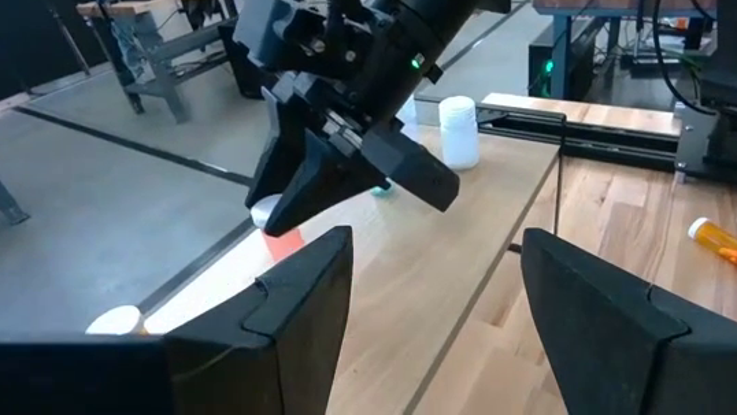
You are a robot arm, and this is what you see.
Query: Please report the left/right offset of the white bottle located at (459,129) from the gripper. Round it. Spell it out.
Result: Four centimetres to the right
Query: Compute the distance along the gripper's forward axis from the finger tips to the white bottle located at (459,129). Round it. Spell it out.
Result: Thirty centimetres
